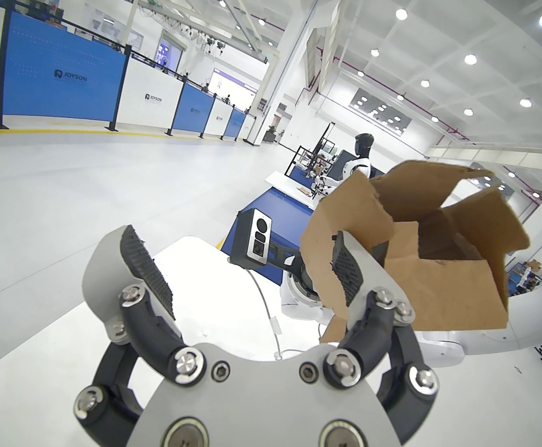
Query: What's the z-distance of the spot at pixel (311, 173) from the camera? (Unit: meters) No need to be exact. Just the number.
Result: 2.95
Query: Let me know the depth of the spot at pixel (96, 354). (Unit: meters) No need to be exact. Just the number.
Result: 0.31
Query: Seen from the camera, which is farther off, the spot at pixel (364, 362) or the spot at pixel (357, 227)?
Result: spot at pixel (357, 227)
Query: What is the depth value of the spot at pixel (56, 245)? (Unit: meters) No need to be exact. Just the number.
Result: 1.13
